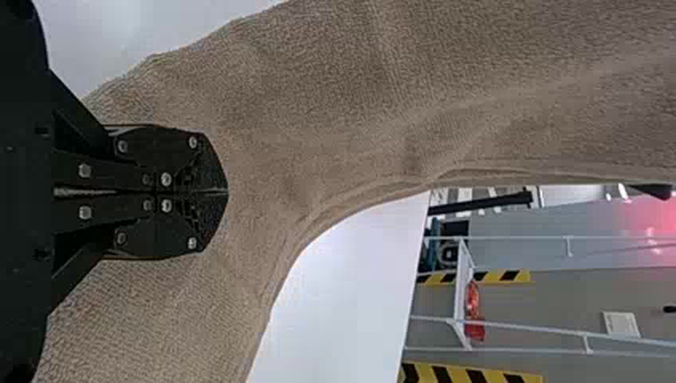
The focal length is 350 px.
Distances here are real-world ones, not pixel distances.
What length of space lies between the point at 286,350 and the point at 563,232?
2414mm

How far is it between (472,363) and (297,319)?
1919 mm

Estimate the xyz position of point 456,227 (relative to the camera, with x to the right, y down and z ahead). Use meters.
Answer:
(0.876, 0.288, 2.669)

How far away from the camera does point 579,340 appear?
5.570 ft

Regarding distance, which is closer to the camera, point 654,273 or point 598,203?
point 654,273

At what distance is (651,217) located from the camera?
199.8 centimetres

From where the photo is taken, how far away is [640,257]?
1.84 metres

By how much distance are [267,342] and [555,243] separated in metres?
2.29

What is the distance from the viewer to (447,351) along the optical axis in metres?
1.96

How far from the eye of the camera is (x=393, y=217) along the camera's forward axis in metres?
0.47

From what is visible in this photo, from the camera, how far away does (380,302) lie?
1.333ft

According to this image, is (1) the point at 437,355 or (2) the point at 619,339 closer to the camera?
(2) the point at 619,339

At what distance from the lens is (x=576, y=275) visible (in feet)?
6.39

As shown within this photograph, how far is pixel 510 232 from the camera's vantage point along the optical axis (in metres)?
2.38

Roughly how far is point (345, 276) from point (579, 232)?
232.2 cm

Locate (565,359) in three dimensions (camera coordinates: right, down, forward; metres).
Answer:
(1.077, 0.824, 1.664)

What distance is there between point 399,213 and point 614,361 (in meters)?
1.75

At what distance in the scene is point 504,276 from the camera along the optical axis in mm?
2158

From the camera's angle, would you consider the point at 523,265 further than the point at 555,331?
Yes

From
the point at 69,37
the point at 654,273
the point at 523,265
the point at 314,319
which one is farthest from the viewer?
the point at 523,265

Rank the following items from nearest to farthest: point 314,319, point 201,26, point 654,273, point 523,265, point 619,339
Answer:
point 201,26 < point 314,319 < point 619,339 < point 654,273 < point 523,265

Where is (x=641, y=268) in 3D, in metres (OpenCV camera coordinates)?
(1.574, 0.416, 1.810)

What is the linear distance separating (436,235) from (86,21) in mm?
2697
